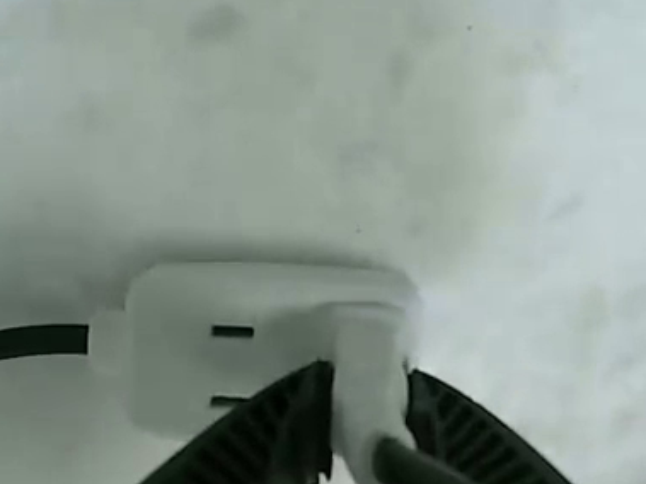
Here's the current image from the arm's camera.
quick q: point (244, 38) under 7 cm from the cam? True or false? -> False.
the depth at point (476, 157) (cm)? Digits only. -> 13.9
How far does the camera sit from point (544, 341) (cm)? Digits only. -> 14.5
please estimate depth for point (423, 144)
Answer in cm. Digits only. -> 13.9
